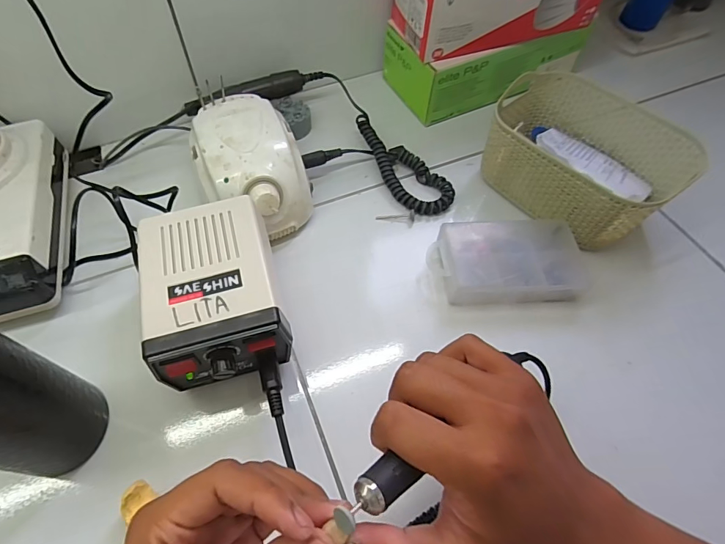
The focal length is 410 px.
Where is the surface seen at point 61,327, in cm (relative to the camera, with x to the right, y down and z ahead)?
(-28.6, 5.2, 36.3)

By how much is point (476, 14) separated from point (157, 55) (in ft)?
1.308

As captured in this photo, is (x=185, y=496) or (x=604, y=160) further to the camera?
(x=604, y=160)

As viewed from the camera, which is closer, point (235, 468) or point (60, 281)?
point (235, 468)

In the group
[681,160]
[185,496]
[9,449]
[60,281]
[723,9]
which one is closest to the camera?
[185,496]

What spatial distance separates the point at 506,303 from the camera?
1.270ft

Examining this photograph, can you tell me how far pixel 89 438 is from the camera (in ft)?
0.967

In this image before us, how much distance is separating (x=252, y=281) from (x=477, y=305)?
0.208m

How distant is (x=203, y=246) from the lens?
0.308 m

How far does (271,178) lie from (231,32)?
10.55 inches

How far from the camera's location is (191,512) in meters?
0.176

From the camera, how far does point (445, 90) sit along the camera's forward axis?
0.474 meters

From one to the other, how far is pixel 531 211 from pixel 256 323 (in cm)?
30.0

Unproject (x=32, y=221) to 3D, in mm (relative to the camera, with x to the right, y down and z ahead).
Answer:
(-295, -46, 334)

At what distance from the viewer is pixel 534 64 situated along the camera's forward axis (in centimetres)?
51.3

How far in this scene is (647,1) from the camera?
591 mm

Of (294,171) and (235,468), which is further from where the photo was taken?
(294,171)

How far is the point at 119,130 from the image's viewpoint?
484 millimetres

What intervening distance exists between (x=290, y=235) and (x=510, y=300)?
8.51 inches

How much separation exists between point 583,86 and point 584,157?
7.4 centimetres

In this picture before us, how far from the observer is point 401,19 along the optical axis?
46.3 cm

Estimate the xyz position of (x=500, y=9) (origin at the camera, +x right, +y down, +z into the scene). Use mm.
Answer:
(134, -264, 421)

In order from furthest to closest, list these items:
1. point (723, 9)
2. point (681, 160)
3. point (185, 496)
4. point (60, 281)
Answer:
point (723, 9)
point (681, 160)
point (60, 281)
point (185, 496)
